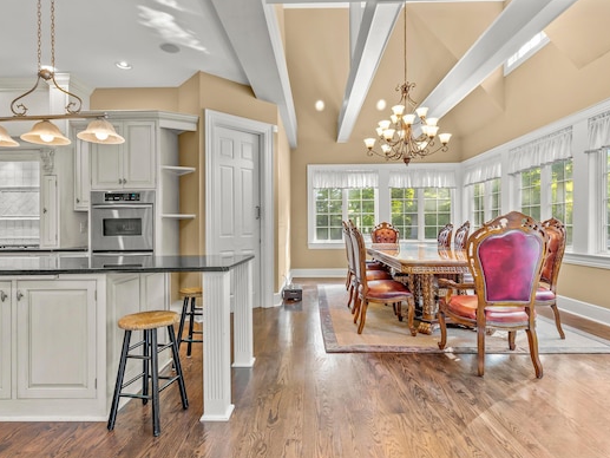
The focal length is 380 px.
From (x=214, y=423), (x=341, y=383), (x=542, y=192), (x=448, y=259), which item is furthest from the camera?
(x=542, y=192)

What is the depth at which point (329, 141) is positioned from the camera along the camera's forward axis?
25.8ft

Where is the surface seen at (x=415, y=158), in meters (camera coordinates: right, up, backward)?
(2.31, 1.46, -7.91)

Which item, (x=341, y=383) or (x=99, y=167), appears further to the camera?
(x=99, y=167)

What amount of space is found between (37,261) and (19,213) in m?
2.68

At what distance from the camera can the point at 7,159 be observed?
429cm

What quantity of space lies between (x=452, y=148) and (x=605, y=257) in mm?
4267

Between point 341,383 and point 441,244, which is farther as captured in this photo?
point 441,244

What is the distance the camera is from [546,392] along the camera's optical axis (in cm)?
239

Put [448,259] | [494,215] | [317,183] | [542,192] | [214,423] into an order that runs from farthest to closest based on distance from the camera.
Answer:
[317,183]
[494,215]
[542,192]
[448,259]
[214,423]

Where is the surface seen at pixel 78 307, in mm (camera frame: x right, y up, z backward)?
(-1240, -430, -2065)

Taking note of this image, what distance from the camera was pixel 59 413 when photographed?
207 centimetres

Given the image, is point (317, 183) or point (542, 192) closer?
point (542, 192)

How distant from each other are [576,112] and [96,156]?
18.0ft

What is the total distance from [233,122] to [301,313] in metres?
2.49

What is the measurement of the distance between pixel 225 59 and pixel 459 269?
126 inches

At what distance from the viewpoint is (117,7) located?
10.5ft

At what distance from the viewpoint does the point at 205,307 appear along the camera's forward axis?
211 centimetres

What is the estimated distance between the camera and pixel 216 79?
4.58m

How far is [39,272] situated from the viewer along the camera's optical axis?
193cm

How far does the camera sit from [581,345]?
3.30 m

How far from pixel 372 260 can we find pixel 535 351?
10.0 feet

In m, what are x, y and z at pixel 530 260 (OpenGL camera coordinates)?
(1.55, -0.22, -2.61)
